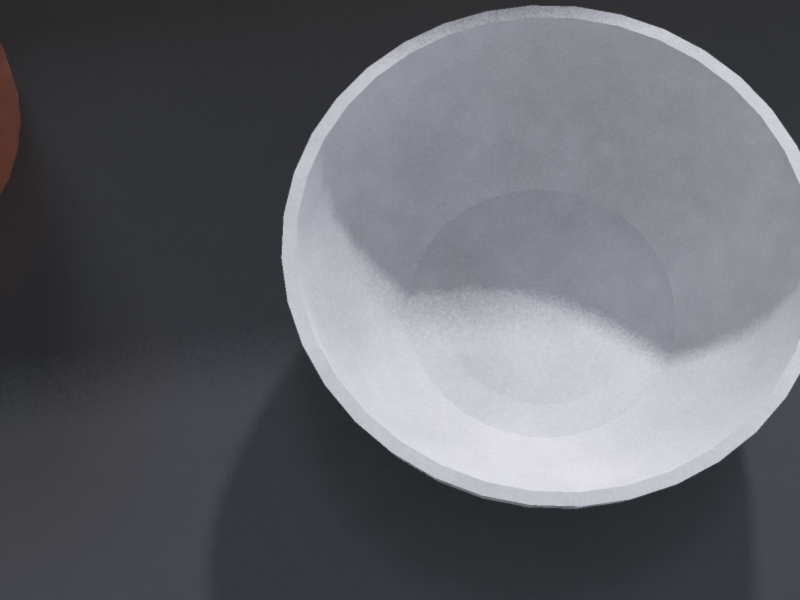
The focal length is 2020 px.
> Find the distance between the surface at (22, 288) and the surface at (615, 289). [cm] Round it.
14 cm.
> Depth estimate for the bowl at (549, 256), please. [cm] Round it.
47 cm.
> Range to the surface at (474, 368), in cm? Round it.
46 cm.
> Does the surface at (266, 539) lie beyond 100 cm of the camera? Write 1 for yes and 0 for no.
0
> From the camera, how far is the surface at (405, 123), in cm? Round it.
46 cm.
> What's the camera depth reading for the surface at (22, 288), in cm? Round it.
47 cm.
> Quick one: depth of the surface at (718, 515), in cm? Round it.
45 cm.
